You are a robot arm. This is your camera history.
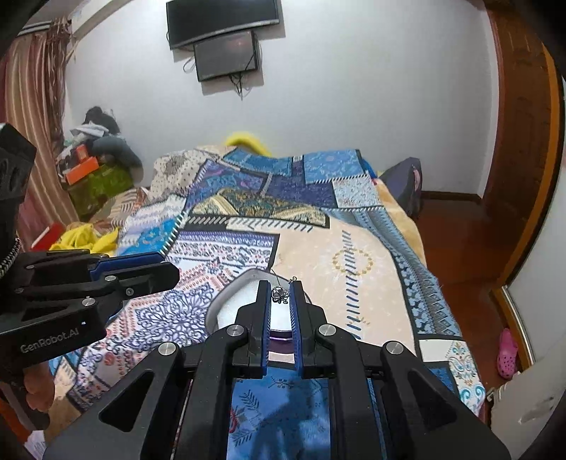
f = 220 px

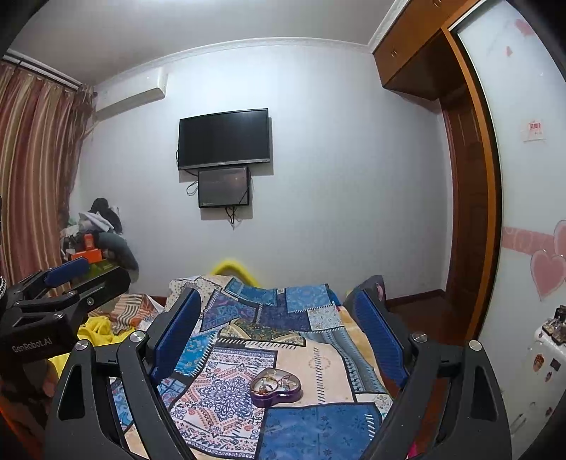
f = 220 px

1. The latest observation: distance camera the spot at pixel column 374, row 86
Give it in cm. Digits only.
150
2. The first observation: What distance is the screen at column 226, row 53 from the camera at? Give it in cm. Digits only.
95
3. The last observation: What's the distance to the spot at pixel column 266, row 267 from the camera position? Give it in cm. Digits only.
170
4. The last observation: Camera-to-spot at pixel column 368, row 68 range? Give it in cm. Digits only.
148
